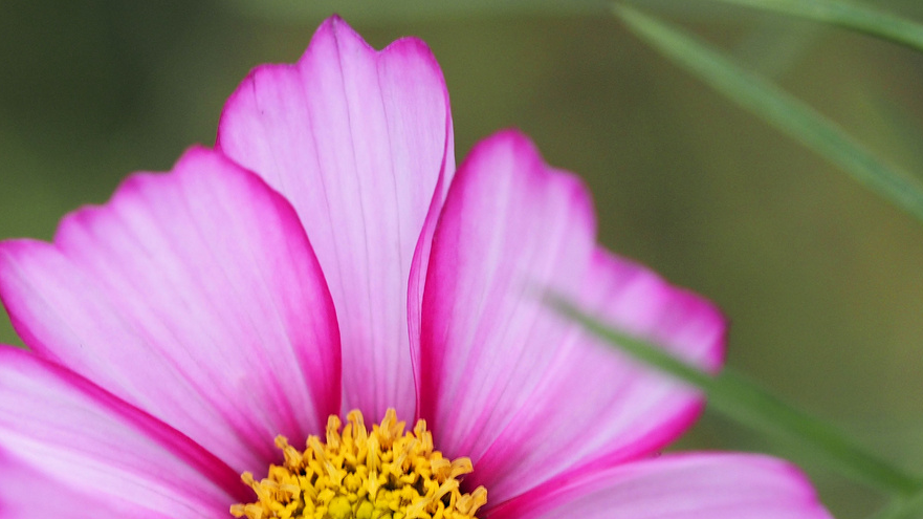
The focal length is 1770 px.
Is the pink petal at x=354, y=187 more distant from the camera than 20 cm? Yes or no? no
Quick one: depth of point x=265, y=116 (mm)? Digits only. 135
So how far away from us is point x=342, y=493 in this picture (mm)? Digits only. 149
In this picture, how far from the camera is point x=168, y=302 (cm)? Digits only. 13.7
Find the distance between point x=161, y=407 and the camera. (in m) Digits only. 0.140
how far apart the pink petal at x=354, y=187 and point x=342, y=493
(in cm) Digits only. 2.7
